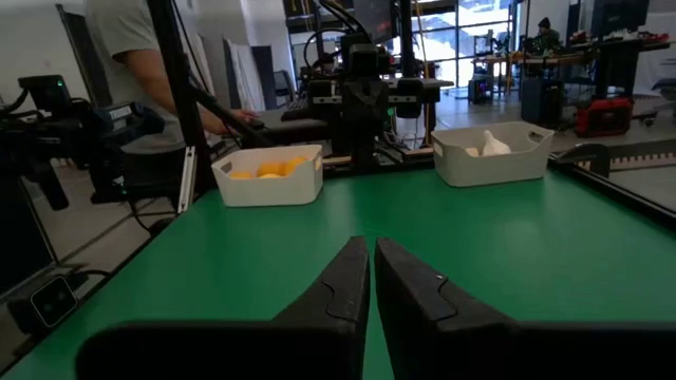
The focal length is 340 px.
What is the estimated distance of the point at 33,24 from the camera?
298.7 centimetres

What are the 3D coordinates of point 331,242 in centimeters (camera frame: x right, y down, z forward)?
(-1.3, 7.3, 49.5)

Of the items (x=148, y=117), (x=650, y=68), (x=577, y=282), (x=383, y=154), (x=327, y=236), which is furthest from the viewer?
(x=650, y=68)

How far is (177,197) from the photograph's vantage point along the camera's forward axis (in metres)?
0.771

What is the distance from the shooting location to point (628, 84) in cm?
366.3

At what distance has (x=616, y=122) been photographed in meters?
3.502

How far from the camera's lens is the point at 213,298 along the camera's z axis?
15.75 inches

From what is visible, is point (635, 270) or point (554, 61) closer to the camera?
point (635, 270)

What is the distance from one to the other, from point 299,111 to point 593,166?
0.866 m

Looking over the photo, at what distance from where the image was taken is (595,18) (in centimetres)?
377.5

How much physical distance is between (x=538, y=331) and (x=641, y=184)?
317.3cm

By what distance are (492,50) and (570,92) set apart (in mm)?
1121

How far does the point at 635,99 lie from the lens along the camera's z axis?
3835mm

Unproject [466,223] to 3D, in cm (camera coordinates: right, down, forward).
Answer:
(18.4, 4.6, 49.8)

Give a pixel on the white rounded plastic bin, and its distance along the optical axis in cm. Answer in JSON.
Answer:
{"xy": [268, 189], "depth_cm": 62.6}

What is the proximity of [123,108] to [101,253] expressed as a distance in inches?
86.43

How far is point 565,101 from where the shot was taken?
13.776 feet

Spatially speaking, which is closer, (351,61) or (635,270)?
(635,270)
